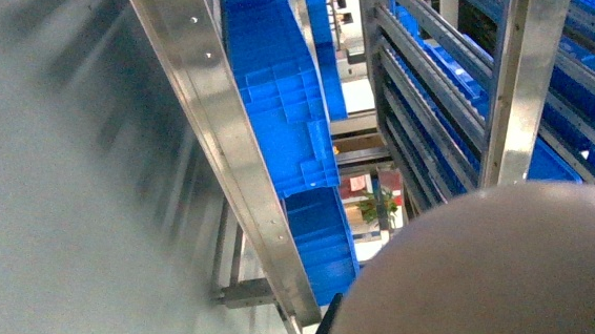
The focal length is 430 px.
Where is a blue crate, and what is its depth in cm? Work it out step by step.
Position in the image: (324, 258)
Opposite edges: (300, 252), (351, 236)
Size in the image = √((351 − 300)² + (252 − 236)²) = 53 px
Physical size ≈ 14.6 cm
Depth = focal length × physical size / size in the image = 430 × 14.6 / 53 = 118.5 cm
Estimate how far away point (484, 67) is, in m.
0.906
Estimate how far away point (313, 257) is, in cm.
117.6
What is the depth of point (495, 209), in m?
0.087
